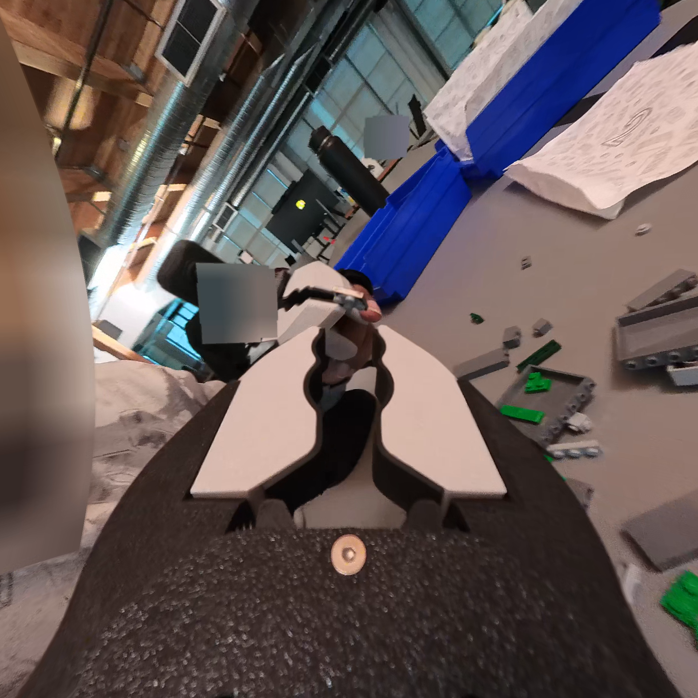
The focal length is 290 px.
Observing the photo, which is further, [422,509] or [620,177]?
[620,177]

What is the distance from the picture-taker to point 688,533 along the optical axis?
0.364 feet

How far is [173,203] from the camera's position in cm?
498.3

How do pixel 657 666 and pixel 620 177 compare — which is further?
pixel 620 177

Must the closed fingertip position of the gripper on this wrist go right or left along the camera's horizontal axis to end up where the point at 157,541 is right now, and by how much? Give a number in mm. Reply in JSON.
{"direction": "left", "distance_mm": 36}

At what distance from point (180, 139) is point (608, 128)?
4158 millimetres

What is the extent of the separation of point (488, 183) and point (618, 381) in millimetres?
495

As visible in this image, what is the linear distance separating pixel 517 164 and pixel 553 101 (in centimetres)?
17.7

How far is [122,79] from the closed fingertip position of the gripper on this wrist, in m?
4.256

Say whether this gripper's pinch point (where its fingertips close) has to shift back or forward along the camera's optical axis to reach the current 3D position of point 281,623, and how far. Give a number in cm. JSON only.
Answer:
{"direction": "back", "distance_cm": 10.2}

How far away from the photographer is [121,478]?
24.5 centimetres

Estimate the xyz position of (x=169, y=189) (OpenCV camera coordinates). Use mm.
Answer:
(-2737, -2431, 4476)

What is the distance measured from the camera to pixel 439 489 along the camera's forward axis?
63mm

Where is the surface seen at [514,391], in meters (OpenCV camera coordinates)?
(0.121, 0.031, 0.213)

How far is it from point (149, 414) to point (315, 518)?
0.211m

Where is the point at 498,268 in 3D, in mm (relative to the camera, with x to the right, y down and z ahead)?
(173, -93, 339)

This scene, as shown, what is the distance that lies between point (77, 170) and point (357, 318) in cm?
474.6

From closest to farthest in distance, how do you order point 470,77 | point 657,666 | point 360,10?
1. point 657,666
2. point 470,77
3. point 360,10

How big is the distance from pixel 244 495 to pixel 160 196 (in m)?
5.404

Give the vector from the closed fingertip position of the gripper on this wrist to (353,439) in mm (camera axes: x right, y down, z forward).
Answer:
(5, 107, 175)

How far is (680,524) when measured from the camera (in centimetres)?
11.4

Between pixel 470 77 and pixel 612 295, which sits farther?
pixel 470 77

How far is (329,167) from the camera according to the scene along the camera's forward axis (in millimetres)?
856

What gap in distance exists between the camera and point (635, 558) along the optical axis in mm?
123

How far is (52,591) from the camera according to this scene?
18.0cm

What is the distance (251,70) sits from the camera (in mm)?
4163

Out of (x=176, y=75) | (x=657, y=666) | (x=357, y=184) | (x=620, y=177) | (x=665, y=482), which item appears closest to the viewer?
(x=657, y=666)
